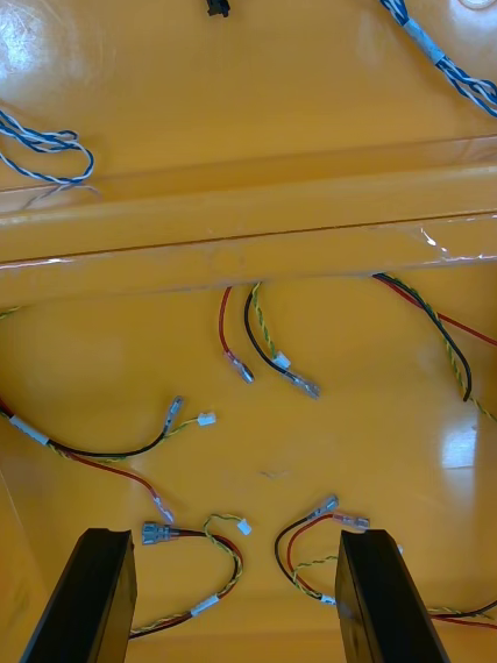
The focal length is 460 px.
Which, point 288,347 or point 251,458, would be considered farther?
point 251,458

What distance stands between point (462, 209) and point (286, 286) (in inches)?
3.61

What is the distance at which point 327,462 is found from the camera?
0.259 meters

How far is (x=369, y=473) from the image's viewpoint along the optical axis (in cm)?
26.3

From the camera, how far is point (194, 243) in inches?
5.79

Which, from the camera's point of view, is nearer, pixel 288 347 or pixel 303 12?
pixel 303 12

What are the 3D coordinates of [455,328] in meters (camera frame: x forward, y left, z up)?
(0.228, -0.102, 0.002)

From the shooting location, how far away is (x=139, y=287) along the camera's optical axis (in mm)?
153

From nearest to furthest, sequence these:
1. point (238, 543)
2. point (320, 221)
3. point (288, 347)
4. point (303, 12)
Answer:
point (320, 221)
point (303, 12)
point (288, 347)
point (238, 543)

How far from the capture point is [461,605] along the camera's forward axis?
306 mm

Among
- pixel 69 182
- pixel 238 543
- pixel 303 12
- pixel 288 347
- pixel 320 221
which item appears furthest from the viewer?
pixel 238 543

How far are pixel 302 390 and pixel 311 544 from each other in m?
0.109

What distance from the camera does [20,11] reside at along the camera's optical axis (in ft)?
0.568

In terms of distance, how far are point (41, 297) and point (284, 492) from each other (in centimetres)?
18.0

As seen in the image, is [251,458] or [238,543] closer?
[251,458]

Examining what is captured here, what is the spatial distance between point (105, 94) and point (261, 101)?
0.212ft

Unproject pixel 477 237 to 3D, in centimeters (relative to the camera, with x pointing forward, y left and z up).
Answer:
(14.7, -7.3, 3.0)

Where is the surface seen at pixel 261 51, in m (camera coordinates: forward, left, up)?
(0.180, -0.005, 0.112)

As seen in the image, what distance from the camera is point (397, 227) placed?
0.145 m

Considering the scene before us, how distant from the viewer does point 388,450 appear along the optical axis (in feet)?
0.842

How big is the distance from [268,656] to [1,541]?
0.624 ft

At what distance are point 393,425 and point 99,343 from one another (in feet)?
0.528

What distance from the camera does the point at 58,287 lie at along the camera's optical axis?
15.3 centimetres
